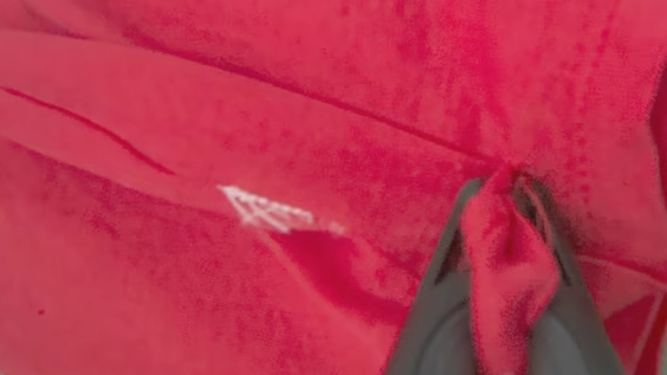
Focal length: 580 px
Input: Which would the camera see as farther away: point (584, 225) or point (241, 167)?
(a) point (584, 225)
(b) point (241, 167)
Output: b
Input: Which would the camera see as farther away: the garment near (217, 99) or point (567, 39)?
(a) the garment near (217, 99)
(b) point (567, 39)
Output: a
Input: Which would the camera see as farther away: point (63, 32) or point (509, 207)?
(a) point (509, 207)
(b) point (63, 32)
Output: b
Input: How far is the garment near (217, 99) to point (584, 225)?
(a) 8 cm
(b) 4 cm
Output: a
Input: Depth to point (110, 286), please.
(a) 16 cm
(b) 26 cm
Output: a
